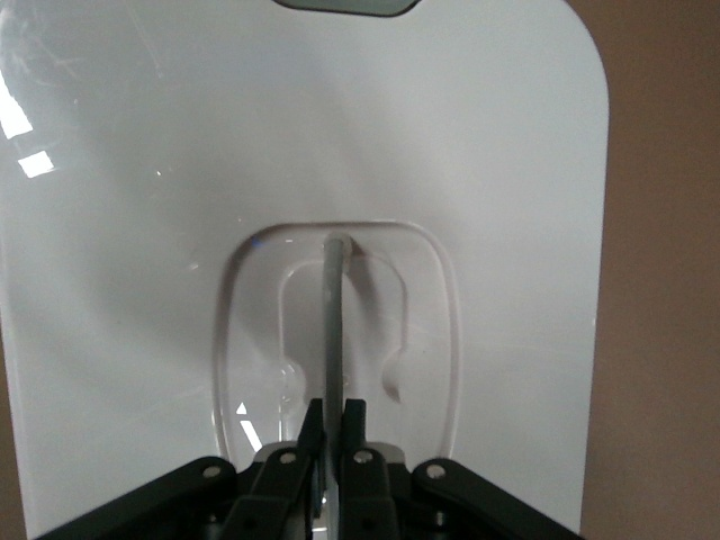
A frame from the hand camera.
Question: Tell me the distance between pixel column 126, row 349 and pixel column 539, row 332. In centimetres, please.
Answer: About 16.3 cm

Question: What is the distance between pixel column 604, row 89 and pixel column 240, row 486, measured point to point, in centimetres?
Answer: About 19.2 cm

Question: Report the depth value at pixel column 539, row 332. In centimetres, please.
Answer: About 18.4 cm

